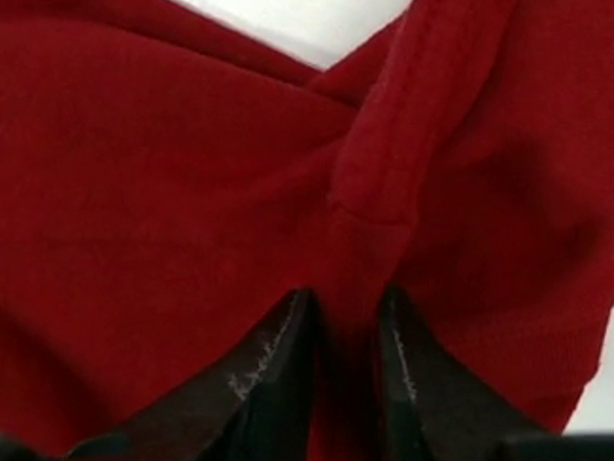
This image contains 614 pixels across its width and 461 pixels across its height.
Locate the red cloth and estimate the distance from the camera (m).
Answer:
(346,301), 0.143 m

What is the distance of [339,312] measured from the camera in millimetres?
145

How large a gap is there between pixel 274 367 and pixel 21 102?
9.4cm

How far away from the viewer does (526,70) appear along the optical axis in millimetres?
146

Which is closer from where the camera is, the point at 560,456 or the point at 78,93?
the point at 560,456

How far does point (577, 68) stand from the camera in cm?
14.6

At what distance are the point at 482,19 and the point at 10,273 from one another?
11.5cm

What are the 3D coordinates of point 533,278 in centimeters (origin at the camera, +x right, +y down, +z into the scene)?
(4.9, 1.0, 15.8)

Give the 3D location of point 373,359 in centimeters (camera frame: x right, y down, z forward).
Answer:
(1.2, 2.3, 13.6)

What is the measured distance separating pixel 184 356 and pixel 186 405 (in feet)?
0.278

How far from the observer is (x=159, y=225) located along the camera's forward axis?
0.167m

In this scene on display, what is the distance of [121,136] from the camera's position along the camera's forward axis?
163 millimetres

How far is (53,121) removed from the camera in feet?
0.533

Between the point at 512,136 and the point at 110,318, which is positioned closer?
the point at 512,136

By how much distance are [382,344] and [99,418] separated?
92 millimetres

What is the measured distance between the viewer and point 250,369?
0.331 ft

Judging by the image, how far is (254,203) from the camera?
16.3 centimetres

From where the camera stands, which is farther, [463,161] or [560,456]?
[463,161]
